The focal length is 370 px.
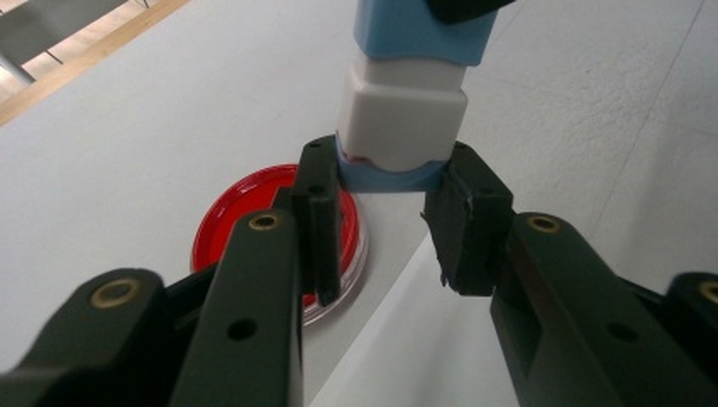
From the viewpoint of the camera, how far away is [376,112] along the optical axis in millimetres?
90

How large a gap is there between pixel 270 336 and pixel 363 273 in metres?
0.110

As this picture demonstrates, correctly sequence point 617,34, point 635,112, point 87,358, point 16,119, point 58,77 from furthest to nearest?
point 58,77, point 16,119, point 617,34, point 635,112, point 87,358

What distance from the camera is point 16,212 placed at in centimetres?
22.4

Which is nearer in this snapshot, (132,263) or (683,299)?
(683,299)

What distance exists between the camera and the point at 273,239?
0.072 m

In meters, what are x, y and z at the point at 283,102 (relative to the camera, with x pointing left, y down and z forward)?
(0.049, -0.065, 0.238)

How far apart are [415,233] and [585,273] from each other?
10.3 centimetres

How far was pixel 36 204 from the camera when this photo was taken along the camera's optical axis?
0.225 meters

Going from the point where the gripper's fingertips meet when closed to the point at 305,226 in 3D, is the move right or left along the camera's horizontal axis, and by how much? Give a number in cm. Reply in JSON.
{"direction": "left", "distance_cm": 1.7}

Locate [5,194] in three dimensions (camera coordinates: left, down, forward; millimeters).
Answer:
(229, -6, 236)

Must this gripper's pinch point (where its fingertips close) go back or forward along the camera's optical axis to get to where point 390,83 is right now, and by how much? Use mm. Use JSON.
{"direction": "back", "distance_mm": 21}

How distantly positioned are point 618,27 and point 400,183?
214 mm

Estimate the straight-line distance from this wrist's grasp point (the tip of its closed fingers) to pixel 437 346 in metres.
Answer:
0.068

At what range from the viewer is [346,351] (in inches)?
5.55

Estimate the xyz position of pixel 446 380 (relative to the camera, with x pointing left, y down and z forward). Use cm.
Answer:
(-3.1, 6.2, 12.9)

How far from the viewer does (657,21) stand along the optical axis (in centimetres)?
21.6

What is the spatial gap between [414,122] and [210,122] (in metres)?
0.188

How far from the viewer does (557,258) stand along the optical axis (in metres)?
0.066

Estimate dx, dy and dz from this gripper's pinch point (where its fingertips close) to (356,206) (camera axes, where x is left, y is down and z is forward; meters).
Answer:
(0.006, 0.006, 0.054)

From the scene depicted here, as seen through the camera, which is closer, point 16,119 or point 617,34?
point 617,34

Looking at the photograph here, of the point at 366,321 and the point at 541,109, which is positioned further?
the point at 541,109

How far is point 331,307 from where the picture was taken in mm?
151

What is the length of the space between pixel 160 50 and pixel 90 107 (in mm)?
75

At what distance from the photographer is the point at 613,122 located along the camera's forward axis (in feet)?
0.589

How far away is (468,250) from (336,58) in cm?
20.7

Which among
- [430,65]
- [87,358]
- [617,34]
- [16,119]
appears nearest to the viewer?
[87,358]
